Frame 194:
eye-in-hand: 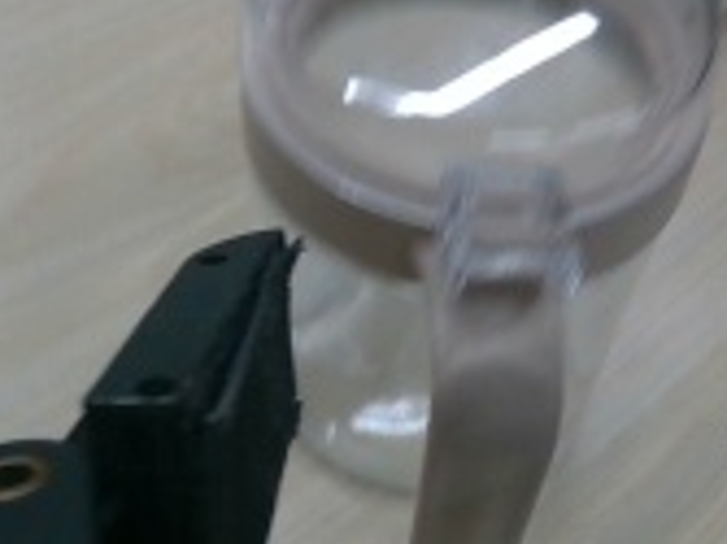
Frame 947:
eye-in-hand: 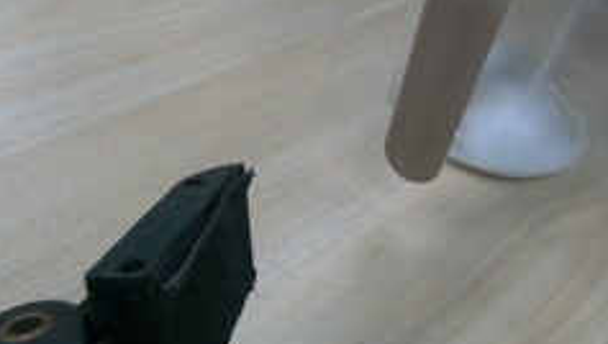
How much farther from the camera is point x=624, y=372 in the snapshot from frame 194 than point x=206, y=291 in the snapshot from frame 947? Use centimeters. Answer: 14.6 cm
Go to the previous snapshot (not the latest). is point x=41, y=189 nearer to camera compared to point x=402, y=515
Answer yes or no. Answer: No
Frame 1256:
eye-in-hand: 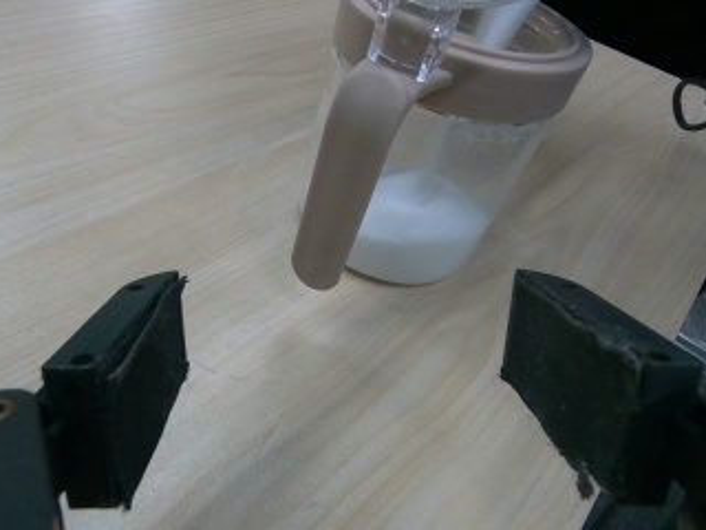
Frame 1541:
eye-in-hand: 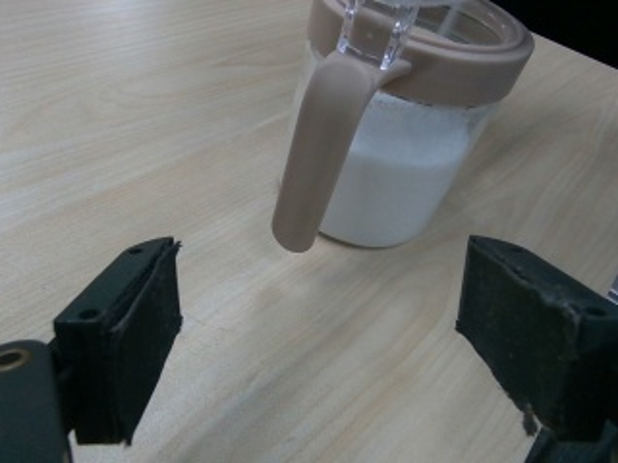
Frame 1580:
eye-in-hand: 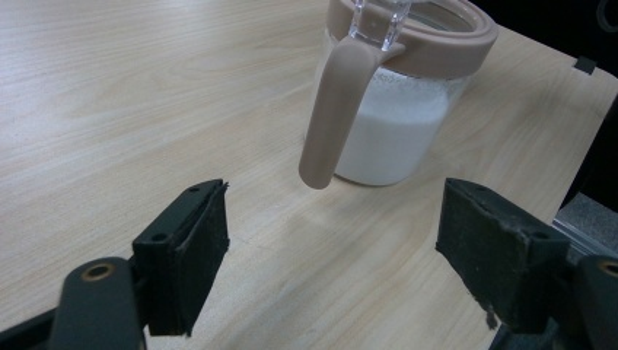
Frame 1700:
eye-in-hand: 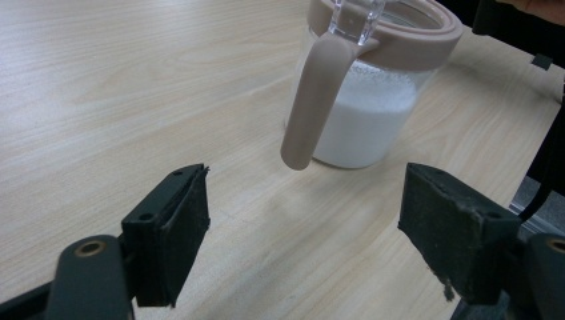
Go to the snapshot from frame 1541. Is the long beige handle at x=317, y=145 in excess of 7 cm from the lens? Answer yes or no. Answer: Yes
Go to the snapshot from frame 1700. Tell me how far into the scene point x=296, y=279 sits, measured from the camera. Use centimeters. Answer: 13.8 cm
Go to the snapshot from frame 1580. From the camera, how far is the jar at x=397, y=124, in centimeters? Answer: 15.7 cm
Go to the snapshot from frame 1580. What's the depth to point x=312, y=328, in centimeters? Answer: 13.0 cm
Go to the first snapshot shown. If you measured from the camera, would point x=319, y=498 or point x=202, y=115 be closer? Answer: Point x=319, y=498
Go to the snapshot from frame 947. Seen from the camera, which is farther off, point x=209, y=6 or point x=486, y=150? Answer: Point x=209, y=6
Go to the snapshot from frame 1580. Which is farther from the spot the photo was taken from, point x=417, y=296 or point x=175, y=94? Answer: Point x=175, y=94
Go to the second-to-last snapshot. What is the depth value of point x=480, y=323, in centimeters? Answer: 14.5 cm
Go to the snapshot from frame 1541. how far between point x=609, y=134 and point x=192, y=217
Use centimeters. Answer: 31.9 cm
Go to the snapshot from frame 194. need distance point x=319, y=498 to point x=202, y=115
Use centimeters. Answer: 12.3 cm
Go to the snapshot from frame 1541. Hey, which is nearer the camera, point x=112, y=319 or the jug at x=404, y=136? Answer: Point x=112, y=319
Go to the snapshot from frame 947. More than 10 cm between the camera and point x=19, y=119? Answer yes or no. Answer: Yes
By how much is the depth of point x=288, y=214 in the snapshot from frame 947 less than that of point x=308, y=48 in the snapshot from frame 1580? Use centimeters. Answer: 13.5 cm
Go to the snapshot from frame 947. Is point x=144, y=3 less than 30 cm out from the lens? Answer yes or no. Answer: Yes
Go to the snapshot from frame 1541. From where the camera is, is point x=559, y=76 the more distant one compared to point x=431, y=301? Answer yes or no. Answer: Yes
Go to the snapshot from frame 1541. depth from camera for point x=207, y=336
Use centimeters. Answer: 14.8 cm
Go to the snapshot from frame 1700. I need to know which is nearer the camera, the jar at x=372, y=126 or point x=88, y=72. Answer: The jar at x=372, y=126
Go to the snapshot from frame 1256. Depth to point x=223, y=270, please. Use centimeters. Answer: 17.8 cm
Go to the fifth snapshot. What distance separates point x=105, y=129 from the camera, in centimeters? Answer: 18.6 cm
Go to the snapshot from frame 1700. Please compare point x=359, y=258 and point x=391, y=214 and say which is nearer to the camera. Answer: Point x=359, y=258
